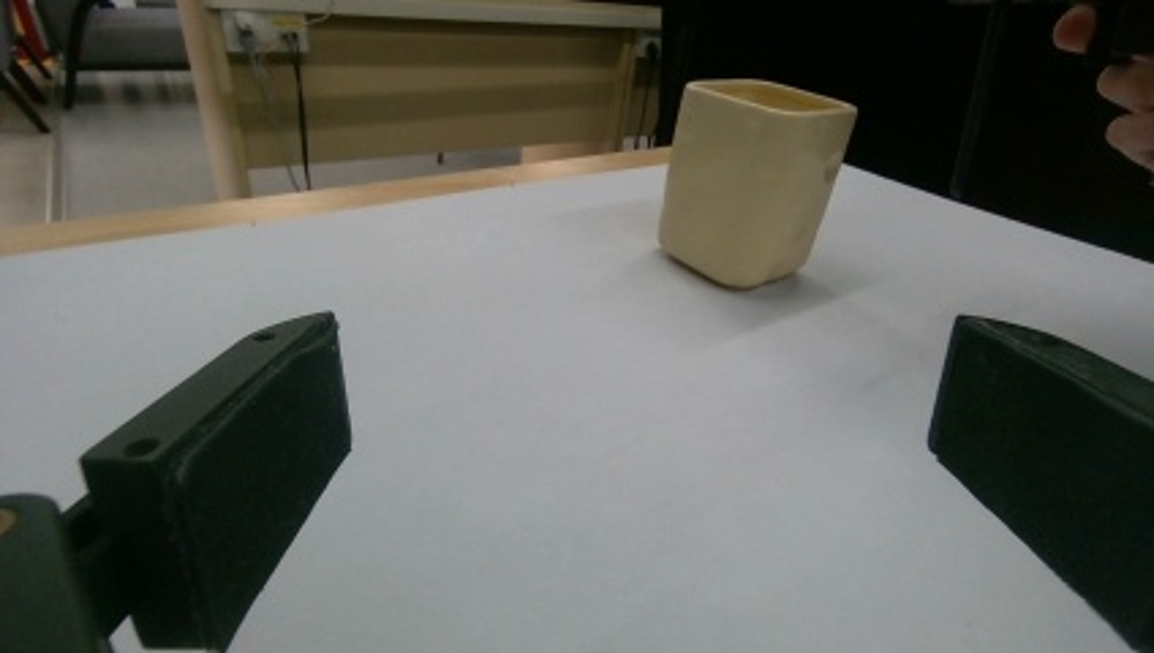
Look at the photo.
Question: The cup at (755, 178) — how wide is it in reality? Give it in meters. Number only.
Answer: 0.099

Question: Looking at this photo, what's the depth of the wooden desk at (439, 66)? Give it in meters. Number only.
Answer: 1.620

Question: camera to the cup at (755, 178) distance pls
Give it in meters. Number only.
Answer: 0.332

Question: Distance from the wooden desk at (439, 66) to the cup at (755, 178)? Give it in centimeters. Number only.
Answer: 151.2

